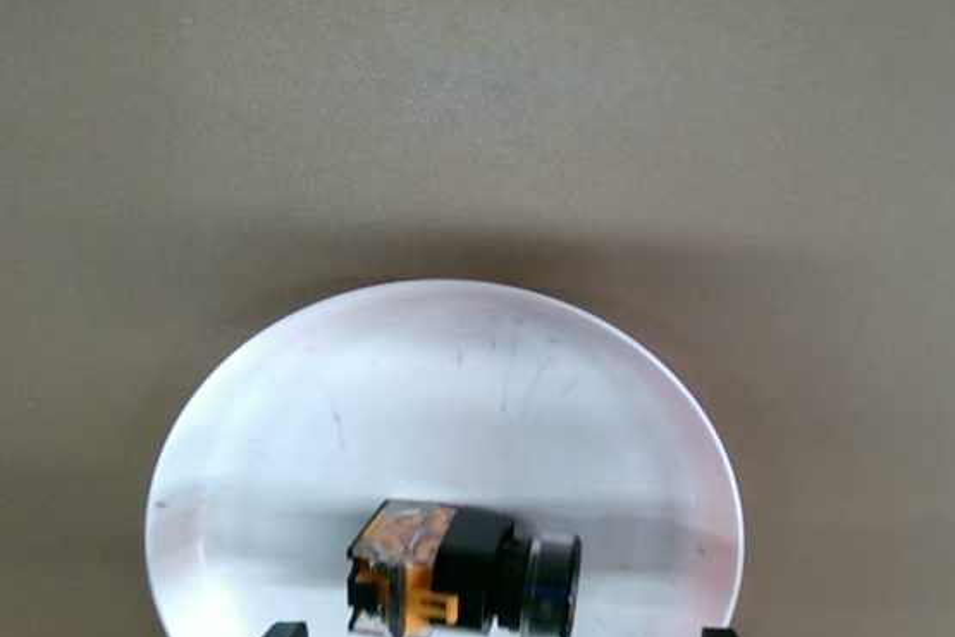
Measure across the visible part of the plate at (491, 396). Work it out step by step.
True size ≈ 18.4 cm
Edges: (147, 539), (742, 539)
Size in pixels = 742 − 147 = 595 px
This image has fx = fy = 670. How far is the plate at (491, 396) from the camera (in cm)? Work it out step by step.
Depth = focal length × true size / size in pixels = 670 × 18.4 / 595 = 20.7 cm
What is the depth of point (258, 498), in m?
0.216
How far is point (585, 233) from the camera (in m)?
0.199
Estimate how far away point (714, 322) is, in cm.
20.9
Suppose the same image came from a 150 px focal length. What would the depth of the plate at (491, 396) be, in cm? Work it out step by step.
Depth = focal length × true size / size in pixels = 150 × 18.4 / 595 = 4.6 cm
